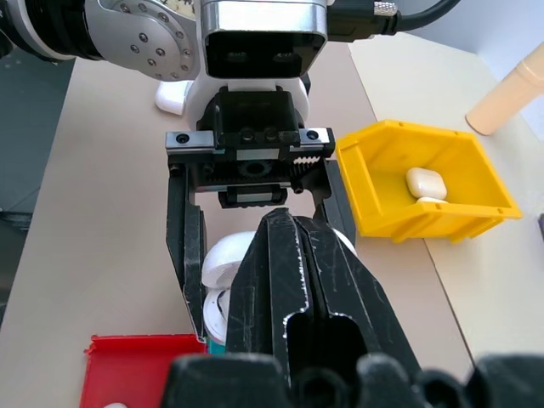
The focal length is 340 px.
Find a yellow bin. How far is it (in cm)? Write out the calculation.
Location: (376, 155)
Edge pixels: (411, 124), (444, 237)
Size in pixels = sqrt((444 - 411)^2 + (237 - 124)^2) = 118 px
True size: about 13.1 cm
Distance = focal length * true size / size in pixels = 340 * 13.1 / 118 = 37.7 cm
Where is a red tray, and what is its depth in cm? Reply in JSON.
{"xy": [127, 365], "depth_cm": 22.2}
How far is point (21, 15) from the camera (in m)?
0.20
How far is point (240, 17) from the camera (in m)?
0.10
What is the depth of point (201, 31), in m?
0.11
